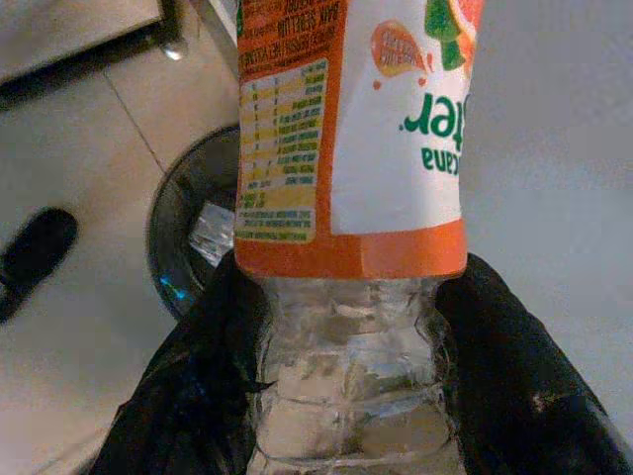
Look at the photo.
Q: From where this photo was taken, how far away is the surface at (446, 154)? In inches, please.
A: It's roughly 2.5 inches from the lens.
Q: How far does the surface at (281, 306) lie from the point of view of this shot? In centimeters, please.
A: 7.4 centimeters from the camera.
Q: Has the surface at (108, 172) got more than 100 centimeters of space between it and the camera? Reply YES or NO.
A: NO
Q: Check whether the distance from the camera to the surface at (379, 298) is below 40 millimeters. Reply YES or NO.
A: NO
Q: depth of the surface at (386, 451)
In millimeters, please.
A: About 73 millimeters.
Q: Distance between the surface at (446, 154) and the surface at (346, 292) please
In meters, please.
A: About 0.028 meters apart.
